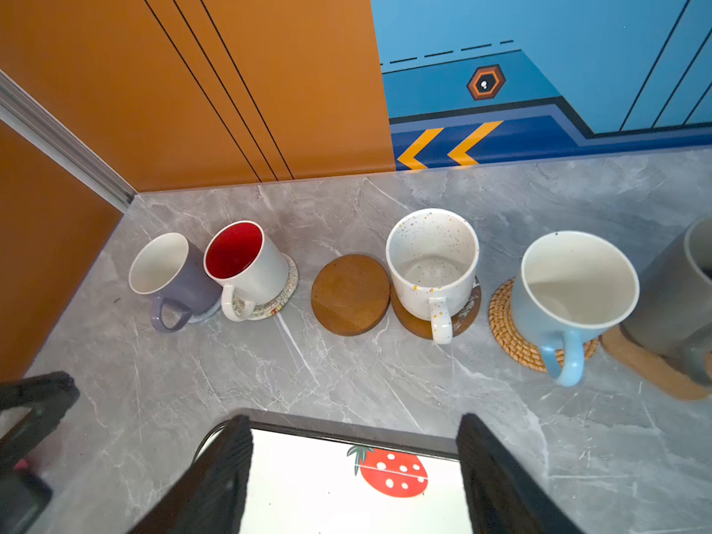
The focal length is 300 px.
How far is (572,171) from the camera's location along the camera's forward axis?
42.3cm

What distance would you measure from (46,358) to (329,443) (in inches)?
19.80

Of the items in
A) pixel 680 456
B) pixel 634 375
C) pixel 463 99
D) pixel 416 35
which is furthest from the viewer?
pixel 463 99

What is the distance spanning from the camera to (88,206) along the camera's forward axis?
2.040 ft

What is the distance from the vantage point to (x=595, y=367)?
0.31 m

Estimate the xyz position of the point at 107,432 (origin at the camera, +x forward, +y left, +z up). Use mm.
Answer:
(403, 327, -204)

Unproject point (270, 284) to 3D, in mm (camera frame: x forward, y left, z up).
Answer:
(400, 113, -21)

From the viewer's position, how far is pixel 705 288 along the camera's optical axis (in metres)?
0.21

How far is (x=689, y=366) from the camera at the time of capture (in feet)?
0.84

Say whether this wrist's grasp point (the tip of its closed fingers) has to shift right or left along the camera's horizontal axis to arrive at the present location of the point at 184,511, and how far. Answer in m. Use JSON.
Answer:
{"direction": "left", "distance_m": 0.035}

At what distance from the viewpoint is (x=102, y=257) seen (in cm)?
57.9

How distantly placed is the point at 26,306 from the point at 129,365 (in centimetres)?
24.4

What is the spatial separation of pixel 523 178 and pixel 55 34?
690 mm

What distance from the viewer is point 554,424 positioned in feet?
0.96

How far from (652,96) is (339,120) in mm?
417

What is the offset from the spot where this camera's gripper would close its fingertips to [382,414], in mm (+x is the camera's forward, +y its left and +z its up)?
(238, -29, -103)

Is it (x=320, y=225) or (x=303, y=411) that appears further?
(x=320, y=225)

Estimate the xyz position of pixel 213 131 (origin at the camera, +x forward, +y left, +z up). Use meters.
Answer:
(0.520, 0.247, 0.221)

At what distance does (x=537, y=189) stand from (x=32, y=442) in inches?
20.60

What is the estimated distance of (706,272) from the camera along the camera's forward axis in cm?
26.2

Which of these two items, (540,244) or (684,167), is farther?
(684,167)

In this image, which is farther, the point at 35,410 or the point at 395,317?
the point at 395,317

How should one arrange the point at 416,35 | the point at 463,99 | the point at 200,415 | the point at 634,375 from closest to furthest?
the point at 634,375 < the point at 416,35 < the point at 200,415 < the point at 463,99

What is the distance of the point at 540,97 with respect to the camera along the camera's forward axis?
15.54 inches

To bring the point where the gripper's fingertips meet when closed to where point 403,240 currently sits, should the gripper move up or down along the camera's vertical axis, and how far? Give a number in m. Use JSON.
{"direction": "up", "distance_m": 0.076}

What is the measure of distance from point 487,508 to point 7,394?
18.6cm

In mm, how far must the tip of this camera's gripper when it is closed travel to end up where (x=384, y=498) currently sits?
259
